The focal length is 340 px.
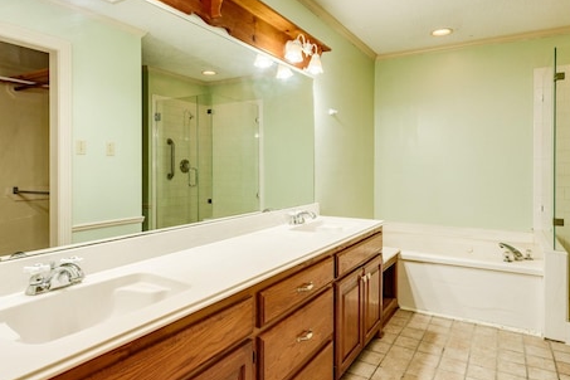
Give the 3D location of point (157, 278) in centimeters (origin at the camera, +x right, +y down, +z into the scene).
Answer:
(-44, 31, 125)

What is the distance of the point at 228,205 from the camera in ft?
6.57

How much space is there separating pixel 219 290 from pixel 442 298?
7.87 feet

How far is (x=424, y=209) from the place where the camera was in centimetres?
361

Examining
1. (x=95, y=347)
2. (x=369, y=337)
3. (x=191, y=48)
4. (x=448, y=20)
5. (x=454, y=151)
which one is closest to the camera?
(x=95, y=347)

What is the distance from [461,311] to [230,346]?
2361 millimetres

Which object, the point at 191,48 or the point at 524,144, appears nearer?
the point at 191,48

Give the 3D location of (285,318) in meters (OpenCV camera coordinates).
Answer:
(0.00, 0.51, 1.40)

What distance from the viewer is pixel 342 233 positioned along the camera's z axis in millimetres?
1956

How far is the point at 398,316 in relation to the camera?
9.51 feet

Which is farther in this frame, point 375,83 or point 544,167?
point 375,83

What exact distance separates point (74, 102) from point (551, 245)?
10.3 feet

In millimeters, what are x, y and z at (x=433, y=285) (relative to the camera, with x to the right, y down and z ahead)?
(1252, 792, 2874)

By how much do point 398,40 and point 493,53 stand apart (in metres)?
0.93

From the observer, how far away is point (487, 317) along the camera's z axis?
8.83 feet

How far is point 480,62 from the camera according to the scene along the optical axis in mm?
3249

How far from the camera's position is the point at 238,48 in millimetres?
1985

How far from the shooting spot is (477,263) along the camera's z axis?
2.69 metres

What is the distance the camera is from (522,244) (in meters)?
3.07

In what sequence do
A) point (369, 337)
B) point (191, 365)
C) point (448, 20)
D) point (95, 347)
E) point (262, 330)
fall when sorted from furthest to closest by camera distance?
point (448, 20) > point (369, 337) > point (262, 330) > point (191, 365) > point (95, 347)

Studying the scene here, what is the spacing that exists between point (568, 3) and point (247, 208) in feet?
9.31

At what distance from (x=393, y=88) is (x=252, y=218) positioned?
8.05 feet

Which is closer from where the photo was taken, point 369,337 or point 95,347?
point 95,347
